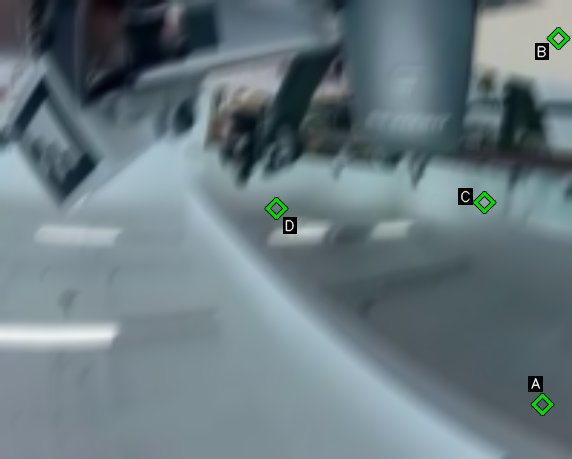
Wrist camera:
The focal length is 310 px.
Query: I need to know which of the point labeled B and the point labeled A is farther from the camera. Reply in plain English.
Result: When the point labeled B and the point labeled A are compared by camera distance, the farther is the point labeled A.
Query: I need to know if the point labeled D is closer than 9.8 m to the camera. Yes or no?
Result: Yes
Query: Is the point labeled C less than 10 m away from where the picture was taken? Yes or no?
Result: Yes
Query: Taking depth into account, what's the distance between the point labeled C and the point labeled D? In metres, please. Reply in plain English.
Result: The distance of the point labeled C from the point labeled D is about 4.36 m.
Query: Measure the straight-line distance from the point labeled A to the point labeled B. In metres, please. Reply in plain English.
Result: From the point labeled A to the point labeled B it is 3.62 m.
